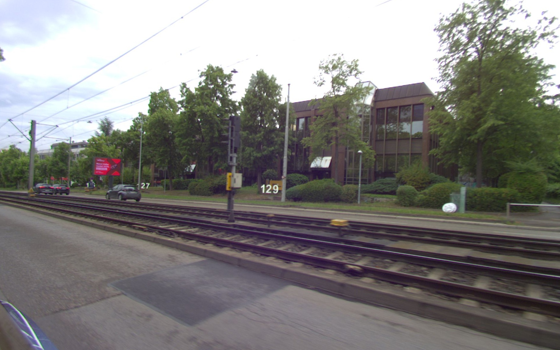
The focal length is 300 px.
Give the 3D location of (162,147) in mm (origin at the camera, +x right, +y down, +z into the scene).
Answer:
(-15877, -3562, 40556)

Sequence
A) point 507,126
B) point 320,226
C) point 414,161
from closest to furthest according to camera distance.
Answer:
point 320,226
point 507,126
point 414,161

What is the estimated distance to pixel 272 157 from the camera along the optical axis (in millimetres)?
31732

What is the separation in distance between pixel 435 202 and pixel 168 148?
107 ft

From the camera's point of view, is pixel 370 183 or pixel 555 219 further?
pixel 370 183

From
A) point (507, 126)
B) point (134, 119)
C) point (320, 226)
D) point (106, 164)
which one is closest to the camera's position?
point (320, 226)

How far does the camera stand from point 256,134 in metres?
33.0

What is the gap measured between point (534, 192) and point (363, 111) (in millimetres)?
20530

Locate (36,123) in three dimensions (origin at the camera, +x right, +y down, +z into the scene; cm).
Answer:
(-2383, -491, 2908)

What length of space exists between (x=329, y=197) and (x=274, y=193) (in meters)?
8.09

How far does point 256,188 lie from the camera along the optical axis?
151 ft

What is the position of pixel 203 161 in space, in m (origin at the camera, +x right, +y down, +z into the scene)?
(-10.50, -1.73, 41.53)

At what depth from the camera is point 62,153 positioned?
64.5 m

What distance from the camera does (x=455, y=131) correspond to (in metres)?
21.8

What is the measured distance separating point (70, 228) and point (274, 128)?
23695 millimetres

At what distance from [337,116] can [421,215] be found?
1332cm

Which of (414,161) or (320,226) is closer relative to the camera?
(320,226)

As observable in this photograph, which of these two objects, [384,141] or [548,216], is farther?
[384,141]

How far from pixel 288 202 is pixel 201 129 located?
15.9 m

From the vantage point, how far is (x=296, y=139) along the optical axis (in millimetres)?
32373

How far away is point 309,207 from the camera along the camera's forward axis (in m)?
21.4

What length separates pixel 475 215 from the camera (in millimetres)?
15860

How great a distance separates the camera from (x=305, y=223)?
1162 centimetres
